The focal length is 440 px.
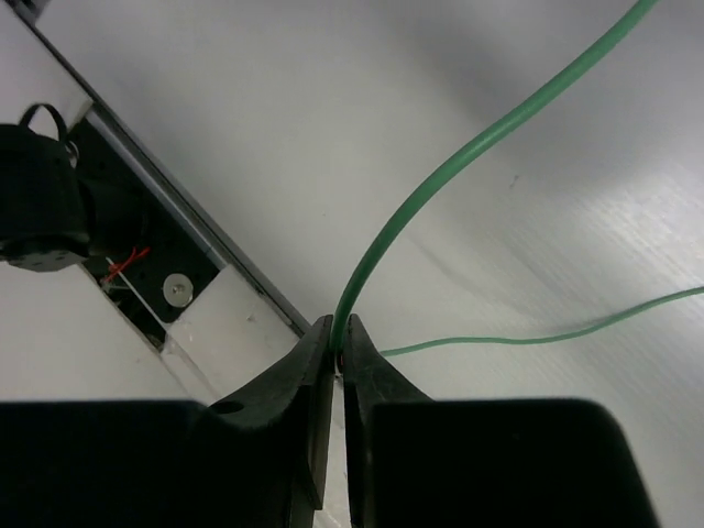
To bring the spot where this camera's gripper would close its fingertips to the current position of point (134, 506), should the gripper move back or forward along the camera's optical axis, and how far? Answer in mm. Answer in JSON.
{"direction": "back", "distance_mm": 120}

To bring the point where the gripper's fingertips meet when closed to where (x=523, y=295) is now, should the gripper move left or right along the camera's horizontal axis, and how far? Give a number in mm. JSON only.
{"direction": "right", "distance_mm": 127}

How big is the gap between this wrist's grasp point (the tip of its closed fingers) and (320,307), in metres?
0.204

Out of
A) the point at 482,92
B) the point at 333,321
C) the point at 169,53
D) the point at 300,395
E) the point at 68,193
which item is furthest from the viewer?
the point at 169,53

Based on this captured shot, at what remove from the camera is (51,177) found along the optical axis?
0.278 m

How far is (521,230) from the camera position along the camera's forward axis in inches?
12.20

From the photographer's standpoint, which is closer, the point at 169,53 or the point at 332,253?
the point at 332,253

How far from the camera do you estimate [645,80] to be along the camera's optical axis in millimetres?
285

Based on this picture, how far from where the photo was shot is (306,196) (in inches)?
13.79

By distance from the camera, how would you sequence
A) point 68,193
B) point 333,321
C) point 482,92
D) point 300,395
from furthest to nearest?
1. point 482,92
2. point 68,193
3. point 333,321
4. point 300,395

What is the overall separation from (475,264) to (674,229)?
0.428 feet

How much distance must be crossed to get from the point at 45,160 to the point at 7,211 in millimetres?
44

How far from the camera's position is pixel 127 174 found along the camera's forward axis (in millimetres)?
391

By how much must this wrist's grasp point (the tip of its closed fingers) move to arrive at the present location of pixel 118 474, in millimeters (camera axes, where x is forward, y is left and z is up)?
(-119, 11, 5)

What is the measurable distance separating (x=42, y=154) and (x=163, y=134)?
11.8 cm

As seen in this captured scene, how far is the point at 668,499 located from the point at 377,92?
0.354 m

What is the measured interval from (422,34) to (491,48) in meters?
0.051

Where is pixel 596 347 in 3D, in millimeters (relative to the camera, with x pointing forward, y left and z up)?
(301, -169, -56)

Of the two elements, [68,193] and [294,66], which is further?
[294,66]

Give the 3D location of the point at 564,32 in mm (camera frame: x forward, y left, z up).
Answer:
(296, -145, 162)

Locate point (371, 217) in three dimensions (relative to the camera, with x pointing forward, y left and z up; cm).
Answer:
(33.8, -1.3, 3.9)

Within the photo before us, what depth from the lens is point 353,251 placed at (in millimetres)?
342

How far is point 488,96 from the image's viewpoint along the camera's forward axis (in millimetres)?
311

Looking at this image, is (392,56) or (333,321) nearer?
(333,321)

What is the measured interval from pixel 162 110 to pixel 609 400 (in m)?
0.425

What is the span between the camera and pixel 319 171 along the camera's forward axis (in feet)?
1.137

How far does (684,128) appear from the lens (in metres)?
0.281
